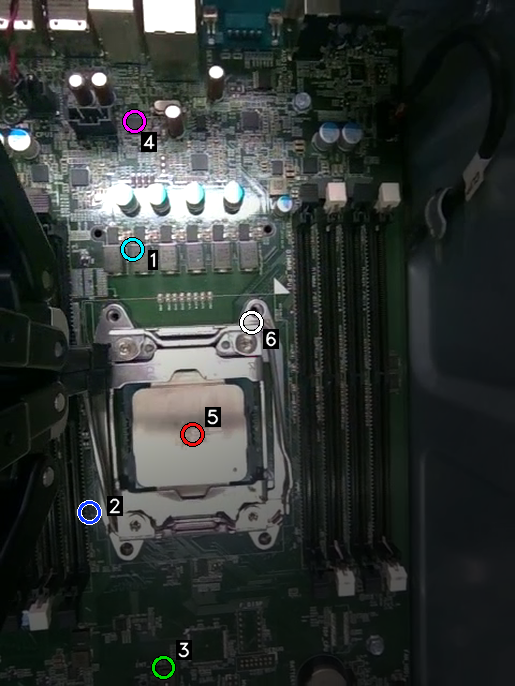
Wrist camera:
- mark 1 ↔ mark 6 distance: 2.1 inches
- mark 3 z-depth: 7.0 inches
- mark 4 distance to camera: 6.5 inches
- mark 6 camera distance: 6.7 inches
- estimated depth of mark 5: 6.5 inches
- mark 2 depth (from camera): 6.7 inches
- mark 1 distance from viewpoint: 6.3 inches
